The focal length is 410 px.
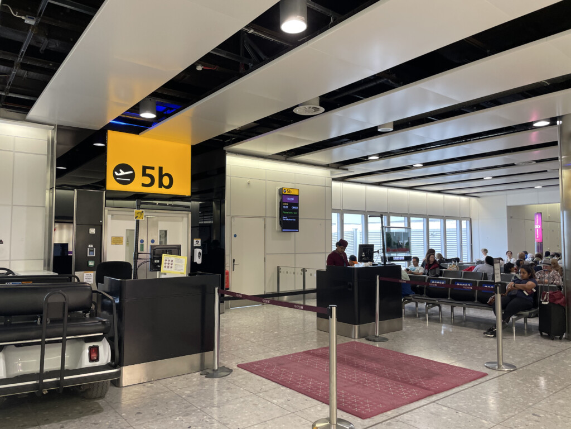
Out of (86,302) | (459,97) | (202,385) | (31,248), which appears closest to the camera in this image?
(86,302)

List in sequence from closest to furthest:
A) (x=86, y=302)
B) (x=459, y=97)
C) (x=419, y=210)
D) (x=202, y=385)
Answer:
(x=86, y=302)
(x=202, y=385)
(x=459, y=97)
(x=419, y=210)

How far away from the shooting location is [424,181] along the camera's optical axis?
14.7 metres

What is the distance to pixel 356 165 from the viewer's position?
11633 millimetres

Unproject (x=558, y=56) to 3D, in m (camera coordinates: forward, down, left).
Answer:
(4.59, -1.75, -3.03)

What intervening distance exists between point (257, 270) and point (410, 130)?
5.07m

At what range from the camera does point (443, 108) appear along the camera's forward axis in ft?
24.4

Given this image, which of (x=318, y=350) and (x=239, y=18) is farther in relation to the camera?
(x=318, y=350)

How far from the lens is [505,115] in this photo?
6.89m

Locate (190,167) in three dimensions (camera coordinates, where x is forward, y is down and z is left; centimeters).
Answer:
(887, -100, 203)

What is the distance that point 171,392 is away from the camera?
4258 millimetres

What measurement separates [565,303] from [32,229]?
916cm

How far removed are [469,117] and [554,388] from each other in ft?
14.3

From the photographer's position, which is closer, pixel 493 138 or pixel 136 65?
pixel 136 65

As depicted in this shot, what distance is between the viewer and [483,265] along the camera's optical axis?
33.2 ft

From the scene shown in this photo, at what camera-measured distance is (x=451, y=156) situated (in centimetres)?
1026

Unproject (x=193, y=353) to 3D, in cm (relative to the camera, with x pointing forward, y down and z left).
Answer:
(495, 166, 110)

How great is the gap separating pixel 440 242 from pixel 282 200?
10.3 metres

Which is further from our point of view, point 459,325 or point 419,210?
point 419,210

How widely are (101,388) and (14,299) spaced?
1.17m

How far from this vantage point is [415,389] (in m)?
4.33

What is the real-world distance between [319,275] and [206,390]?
3.44 meters

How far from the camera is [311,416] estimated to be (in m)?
3.65
